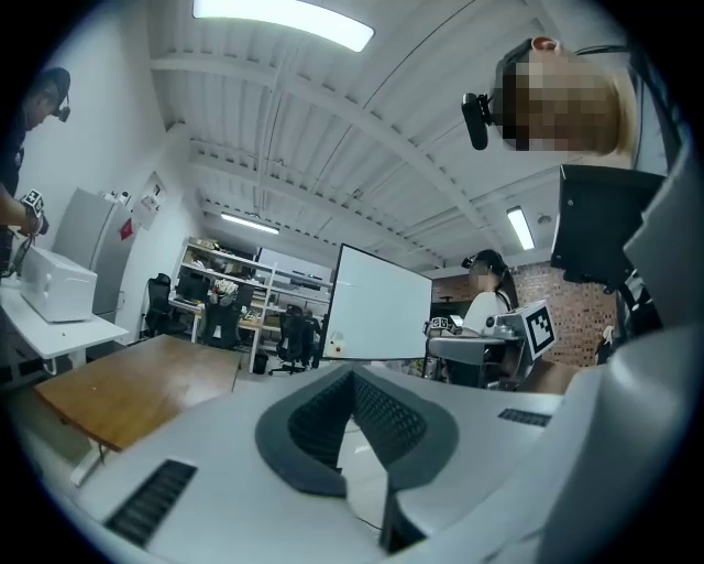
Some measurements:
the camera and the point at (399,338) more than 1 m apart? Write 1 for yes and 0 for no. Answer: 1
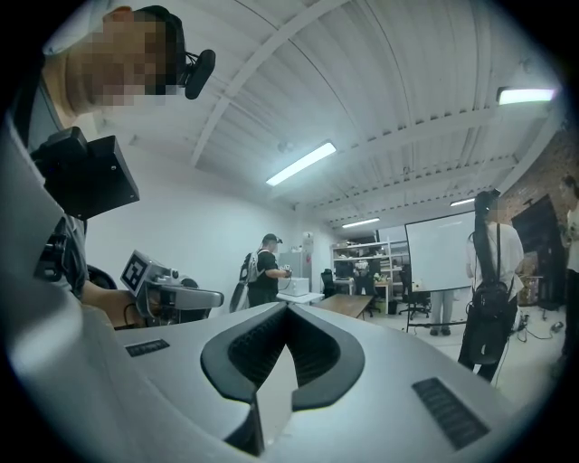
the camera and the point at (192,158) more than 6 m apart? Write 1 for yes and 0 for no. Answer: 0
